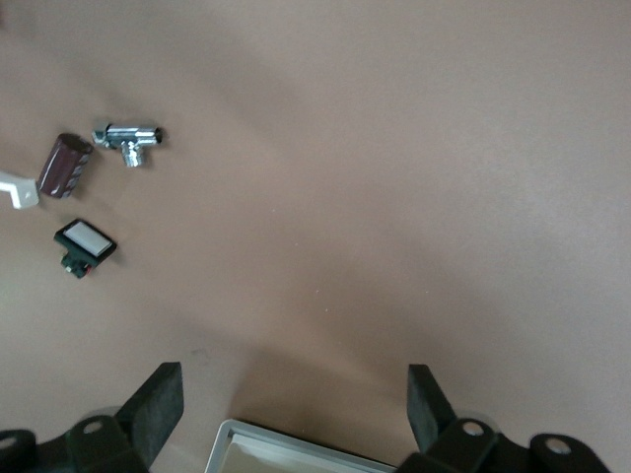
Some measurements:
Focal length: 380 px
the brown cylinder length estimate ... 7 centimeters
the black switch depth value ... 39 centimeters
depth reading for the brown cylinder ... 36 centimeters
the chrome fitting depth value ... 35 centimeters
